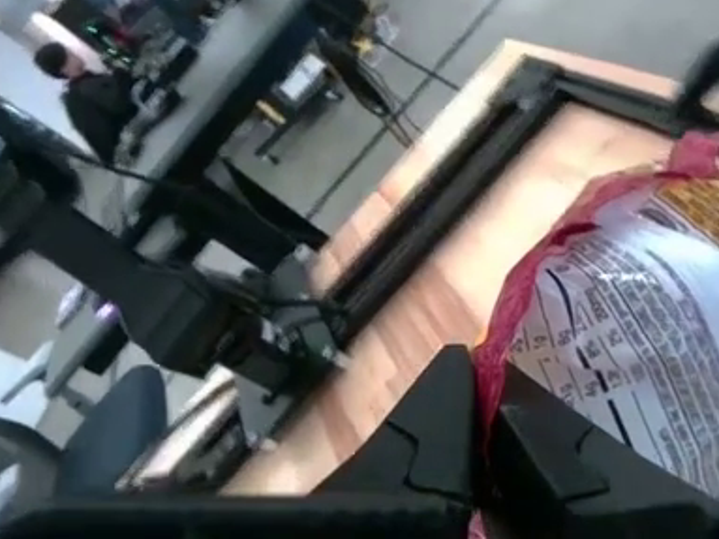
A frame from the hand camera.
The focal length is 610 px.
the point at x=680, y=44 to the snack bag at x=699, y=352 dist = 79.2in.
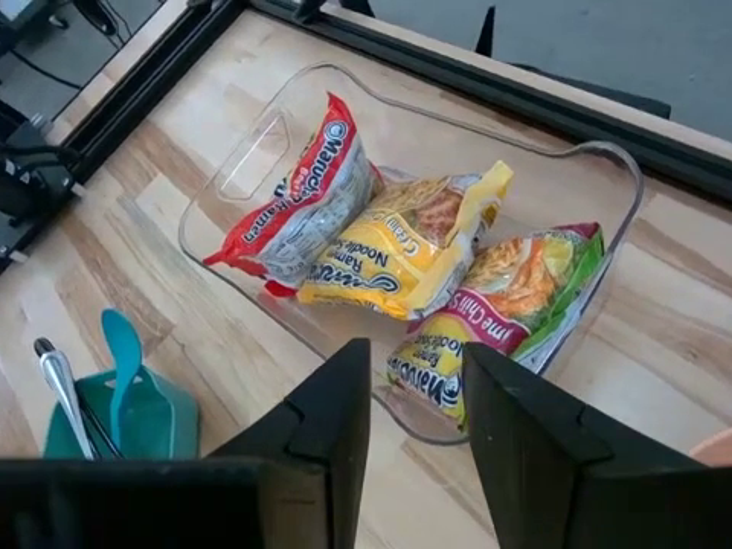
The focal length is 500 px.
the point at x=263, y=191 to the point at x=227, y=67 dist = 8.6in.
